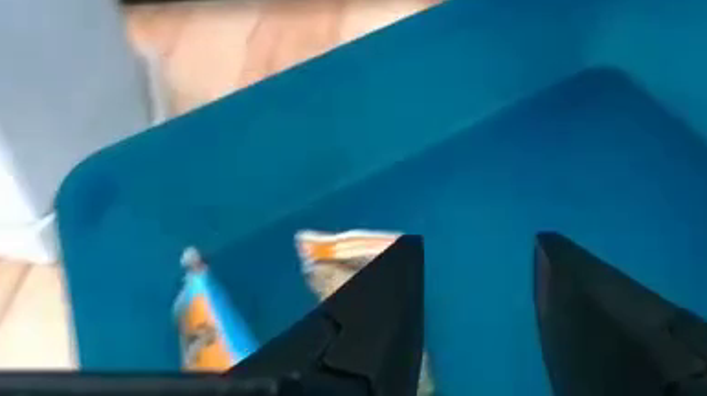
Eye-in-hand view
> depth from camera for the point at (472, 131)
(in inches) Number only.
10.7
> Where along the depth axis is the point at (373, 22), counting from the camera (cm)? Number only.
33.5
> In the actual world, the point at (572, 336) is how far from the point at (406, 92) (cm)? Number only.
18.1
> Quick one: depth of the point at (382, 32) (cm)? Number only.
22.5
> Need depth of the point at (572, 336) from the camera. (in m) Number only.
0.081
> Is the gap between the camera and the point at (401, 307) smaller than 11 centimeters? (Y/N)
Y
